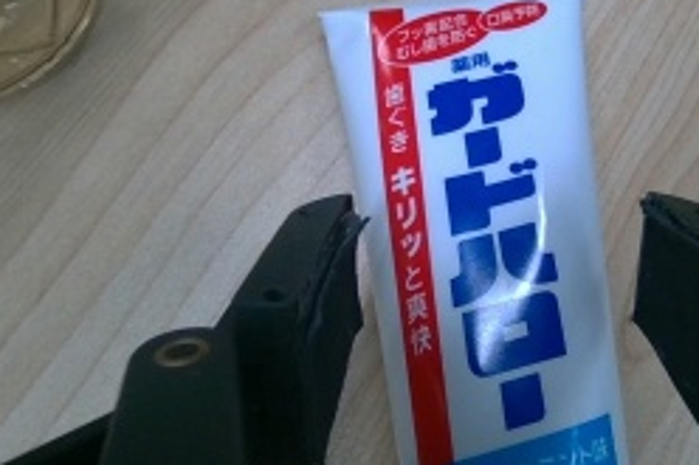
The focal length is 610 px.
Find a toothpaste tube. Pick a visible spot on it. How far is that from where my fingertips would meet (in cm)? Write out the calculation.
Where the fingertips would meet: at (489, 216), depth ≈ 11.2 cm
Toothpaste tube: at (458, 69), depth ≈ 12.8 cm
Ahead = object depth − fingertip depth = 12.8 − 11.2 = 1.6 cm
Right of the fingertips ≈ -0.5 cm
Down from the fingertips ≈ -3.1 cm
Distance = √(ahead² + right² + down²) = √(1.6² + (-0.5)² + (-3.1)²) = 3.5 cm
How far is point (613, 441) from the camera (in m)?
0.114
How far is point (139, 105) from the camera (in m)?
0.144
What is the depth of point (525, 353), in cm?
11.2
